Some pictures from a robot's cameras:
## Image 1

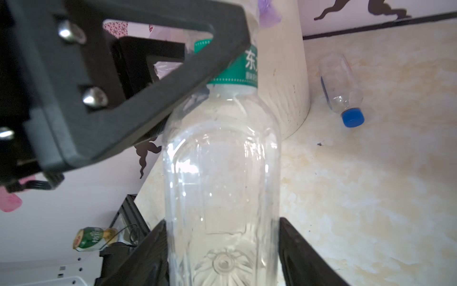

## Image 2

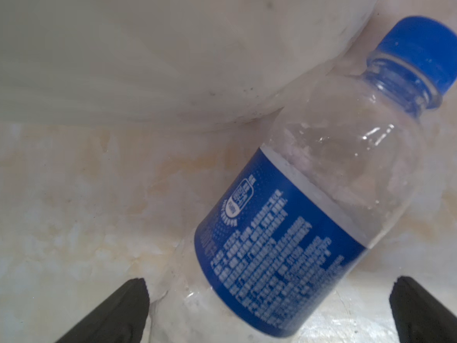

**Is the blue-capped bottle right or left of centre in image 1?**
Right.

